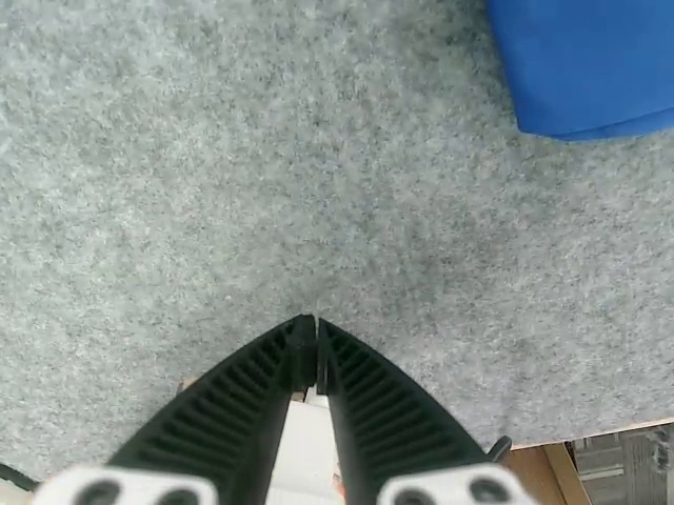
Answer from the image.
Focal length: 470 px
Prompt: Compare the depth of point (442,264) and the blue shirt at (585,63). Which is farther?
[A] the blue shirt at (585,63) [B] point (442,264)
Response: B

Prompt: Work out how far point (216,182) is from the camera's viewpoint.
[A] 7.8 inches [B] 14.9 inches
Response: A

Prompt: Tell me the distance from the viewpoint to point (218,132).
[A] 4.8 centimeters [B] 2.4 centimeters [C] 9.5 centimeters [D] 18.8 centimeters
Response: D

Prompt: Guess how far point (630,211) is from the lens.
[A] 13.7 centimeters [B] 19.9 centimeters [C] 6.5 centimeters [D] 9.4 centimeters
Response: B

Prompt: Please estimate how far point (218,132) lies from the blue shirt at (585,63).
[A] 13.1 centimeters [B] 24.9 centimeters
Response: A

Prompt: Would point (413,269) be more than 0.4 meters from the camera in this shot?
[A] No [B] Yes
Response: A

